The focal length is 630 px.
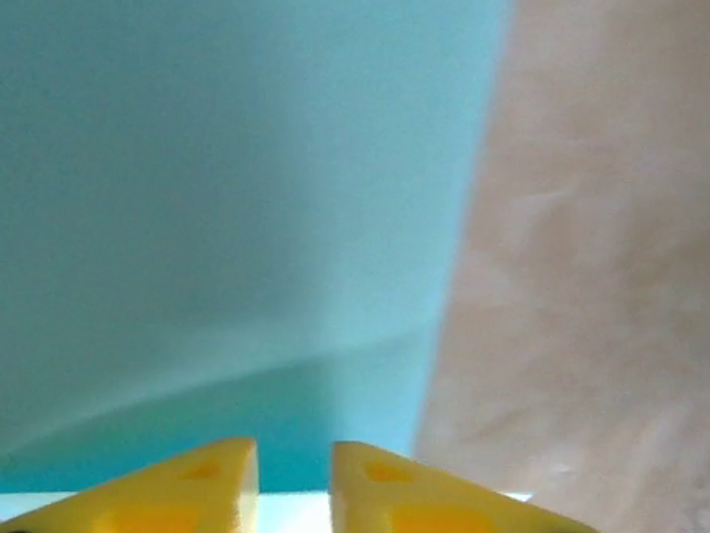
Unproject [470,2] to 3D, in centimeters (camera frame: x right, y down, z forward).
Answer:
(2.1, -4.9, 11.6)

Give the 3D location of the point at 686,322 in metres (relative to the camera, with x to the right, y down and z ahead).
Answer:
(0.116, 0.019, 0.233)

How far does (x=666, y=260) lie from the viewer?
0.204 meters

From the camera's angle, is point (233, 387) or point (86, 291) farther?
point (233, 387)

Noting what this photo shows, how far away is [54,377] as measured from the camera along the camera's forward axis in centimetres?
9.2

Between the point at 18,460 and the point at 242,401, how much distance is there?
4.0 cm

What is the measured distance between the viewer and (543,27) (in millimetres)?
130

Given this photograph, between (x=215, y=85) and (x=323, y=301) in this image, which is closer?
(x=215, y=85)

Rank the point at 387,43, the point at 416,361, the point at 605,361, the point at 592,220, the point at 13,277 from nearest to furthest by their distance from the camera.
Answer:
the point at 13,277
the point at 387,43
the point at 416,361
the point at 592,220
the point at 605,361

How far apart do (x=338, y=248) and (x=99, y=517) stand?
0.213 ft

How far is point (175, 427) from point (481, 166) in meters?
0.080

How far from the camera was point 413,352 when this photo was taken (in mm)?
144

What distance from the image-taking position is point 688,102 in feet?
0.580

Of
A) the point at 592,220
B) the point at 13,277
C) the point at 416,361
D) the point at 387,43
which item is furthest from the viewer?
the point at 592,220

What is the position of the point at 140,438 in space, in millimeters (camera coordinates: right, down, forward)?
(-37, 30, 106)

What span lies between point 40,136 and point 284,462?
0.083 metres

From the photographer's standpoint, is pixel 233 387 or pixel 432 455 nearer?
pixel 233 387

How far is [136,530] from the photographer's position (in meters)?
0.071

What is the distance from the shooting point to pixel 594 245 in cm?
17.4

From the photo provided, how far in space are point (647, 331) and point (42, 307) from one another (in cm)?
19.0

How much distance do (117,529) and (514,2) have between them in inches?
4.44

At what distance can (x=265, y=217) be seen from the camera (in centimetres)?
10.5

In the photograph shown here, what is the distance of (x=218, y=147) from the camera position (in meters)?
0.095
